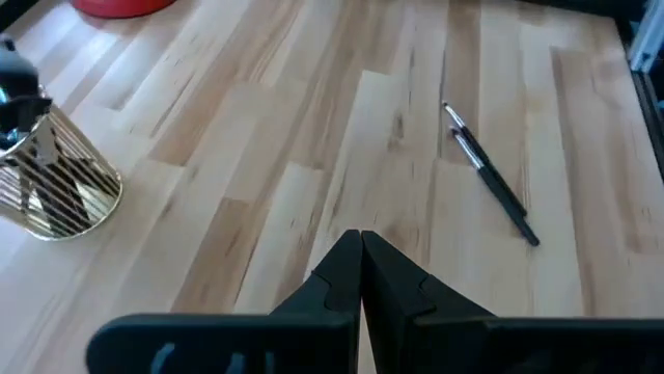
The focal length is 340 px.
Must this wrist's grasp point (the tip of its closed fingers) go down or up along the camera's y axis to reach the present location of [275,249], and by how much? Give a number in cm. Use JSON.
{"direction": "down", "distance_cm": 2.9}

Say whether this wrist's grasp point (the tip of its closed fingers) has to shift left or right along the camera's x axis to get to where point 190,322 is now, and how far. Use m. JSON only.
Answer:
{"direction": "left", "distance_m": 0.025}

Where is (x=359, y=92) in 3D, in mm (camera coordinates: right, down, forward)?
(27, -105, 365)

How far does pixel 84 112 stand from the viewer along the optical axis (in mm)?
330

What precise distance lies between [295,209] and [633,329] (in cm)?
26.5

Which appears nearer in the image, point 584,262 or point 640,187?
point 584,262

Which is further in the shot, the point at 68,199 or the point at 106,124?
the point at 106,124

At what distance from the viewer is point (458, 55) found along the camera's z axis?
0.404 metres

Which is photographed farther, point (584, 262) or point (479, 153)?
point (479, 153)

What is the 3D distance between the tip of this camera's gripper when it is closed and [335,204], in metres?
0.187

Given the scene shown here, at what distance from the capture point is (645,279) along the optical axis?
27.7 cm

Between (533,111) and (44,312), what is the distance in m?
0.479

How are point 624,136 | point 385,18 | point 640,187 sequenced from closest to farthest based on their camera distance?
point 640,187 < point 624,136 < point 385,18

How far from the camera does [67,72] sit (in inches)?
13.98

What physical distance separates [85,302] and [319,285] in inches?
10.22

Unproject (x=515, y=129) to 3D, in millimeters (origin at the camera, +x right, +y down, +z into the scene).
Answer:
(190, -64, 351)

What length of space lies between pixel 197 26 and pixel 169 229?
0.265 metres

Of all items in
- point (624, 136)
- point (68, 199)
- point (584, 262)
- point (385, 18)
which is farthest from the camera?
point (385, 18)

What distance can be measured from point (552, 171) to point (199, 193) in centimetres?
33.4

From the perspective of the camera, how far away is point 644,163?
1.112 feet

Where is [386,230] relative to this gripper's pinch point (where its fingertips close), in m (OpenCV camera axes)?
(0.034, 0.015, 0.177)

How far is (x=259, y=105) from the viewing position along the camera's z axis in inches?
13.71

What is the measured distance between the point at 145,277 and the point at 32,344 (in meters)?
0.079

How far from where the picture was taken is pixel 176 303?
24.8 centimetres

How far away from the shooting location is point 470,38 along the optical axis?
1.382 feet

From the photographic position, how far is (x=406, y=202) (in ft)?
0.990

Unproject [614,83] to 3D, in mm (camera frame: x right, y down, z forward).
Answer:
(334, -127, 396)
